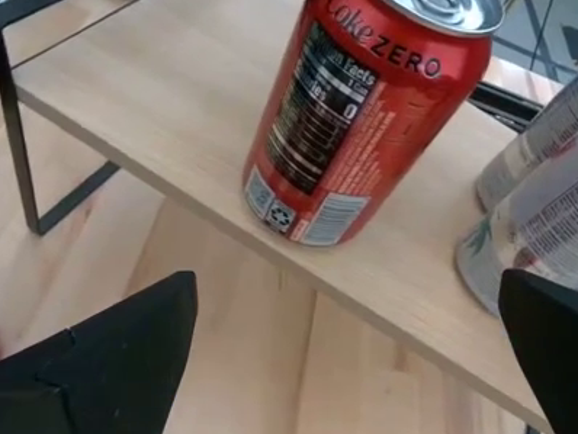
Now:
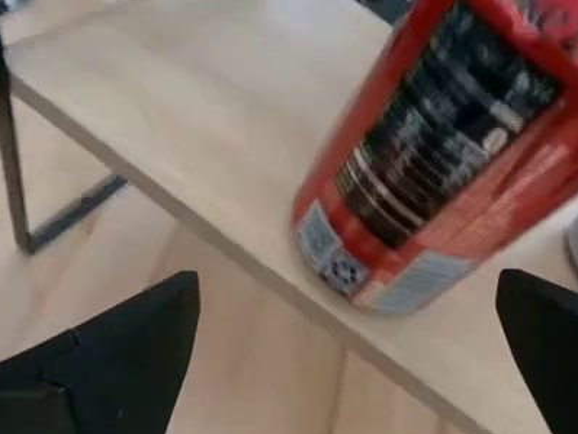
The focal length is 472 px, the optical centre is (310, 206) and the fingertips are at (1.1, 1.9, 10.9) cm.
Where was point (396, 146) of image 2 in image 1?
[296, 121]
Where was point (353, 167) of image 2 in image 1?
[274, 139]
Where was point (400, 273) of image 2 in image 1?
[317, 212]
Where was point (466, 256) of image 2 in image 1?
[360, 194]
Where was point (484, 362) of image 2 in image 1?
[406, 281]
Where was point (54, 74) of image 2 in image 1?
[54, 84]
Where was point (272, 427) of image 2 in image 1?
[253, 361]
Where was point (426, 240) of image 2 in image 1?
[327, 184]
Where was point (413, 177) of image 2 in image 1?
[309, 141]
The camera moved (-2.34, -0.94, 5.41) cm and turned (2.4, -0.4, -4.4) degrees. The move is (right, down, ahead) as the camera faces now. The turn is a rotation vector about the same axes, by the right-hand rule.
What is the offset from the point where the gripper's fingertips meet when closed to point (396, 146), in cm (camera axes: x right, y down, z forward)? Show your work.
Match in image 1: (296, 121)
Lens distortion: small
With the camera's turn undone = (296, 121) rotated by (-2.4, 0.4, 4.4) degrees = (305, 141)
Parallax in x = 305 − 396 = -91 px
Pixels from centre = 305 − 310 = -5 px
Depth = (focal length × move right − pixels from centre × move ahead) / parallax = (472 × (-2.34) − (-5) × 5.41) / (-91) = (-1104.48 − (-27.05)) / (-91) = -1077.43 / (-91) = 11.8 cm
Right of the camera = (x − centre x) × depth / focal length = (396 − 310) × 11.8 / 472 = 2.2 cm
Down from the camera = (y − centre y) × depth / focal length = (146 − 206) × 11.8 / 472 = -1.5 cm
Offset = (right, down, depth) − fingertips = (2.2, -1.5, 11.8) − (1.1, 1.9, 10.9) = (1.1, -3.4, 0.9) cm
Between the fingers? no
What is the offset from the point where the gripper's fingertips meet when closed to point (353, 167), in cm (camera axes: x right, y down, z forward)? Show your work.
Match in image 1: (274, 139)
Lens distortion: small
With the camera's turn undone = (274, 139) rotated by (-2.4, 0.4, 4.4) degrees = (282, 157)
Parallax in x = 282 − 353 = -71 px
Pixels from centre = 282 − 310 = -28 px
Depth = (focal length × move right − pixels from centre × move ahead) / parallax = (472 × (-2.34) − (-28) × 5.41) / (-71) = (-1104.48 − (-151.48)) / (-71) = -953 / (-71) = 13.4 cm
Right of the camera = (x − centre x) × depth / focal length = (353 − 310) × 13.4 / 472 = 1.2 cm
Down from the camera = (y − centre y) × depth / focal length = (167 − 206) × 13.4 / 472 = -1.1 cm
Offset = (right, down, depth) − fingertips = (1.2, -1.1, 13.4) − (1.1, 1.9, 10.9) = (0.1, -3.0, 2.5) cm
Between the fingers? no
